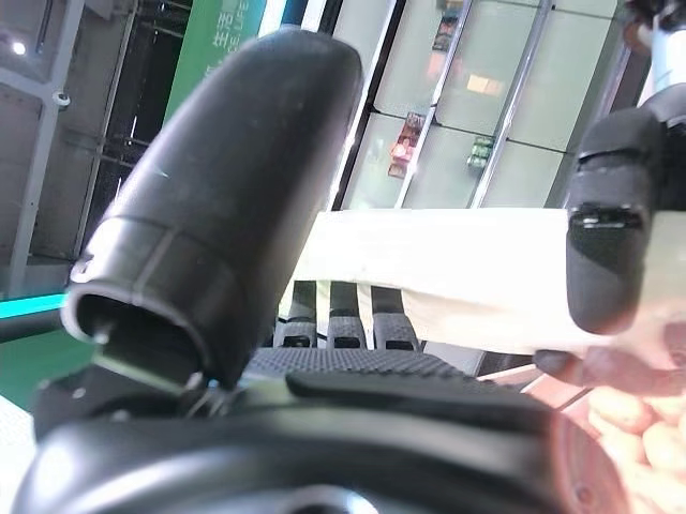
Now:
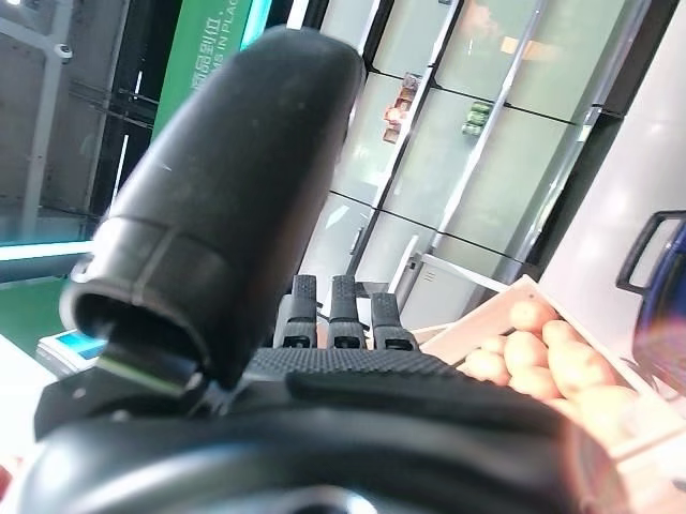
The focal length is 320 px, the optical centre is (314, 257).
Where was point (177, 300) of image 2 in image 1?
on the gripper
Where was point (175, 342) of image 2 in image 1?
on the gripper
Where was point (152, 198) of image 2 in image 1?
on the gripper
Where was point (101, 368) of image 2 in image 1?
on the gripper
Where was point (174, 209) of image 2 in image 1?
on the gripper
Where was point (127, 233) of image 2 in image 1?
on the gripper
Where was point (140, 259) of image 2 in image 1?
on the gripper
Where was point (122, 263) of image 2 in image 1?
on the gripper
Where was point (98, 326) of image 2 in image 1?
on the gripper
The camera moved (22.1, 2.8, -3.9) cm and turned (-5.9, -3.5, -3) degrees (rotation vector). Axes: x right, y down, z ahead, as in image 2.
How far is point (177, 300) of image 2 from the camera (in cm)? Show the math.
Same point in image 1: it moves with the camera, so can't triangulate
Estimated depth ≈ 5.0 cm
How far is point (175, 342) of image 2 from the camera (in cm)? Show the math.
Same point in image 1: it moves with the camera, so can't triangulate
Estimated depth ≈ 5.3 cm
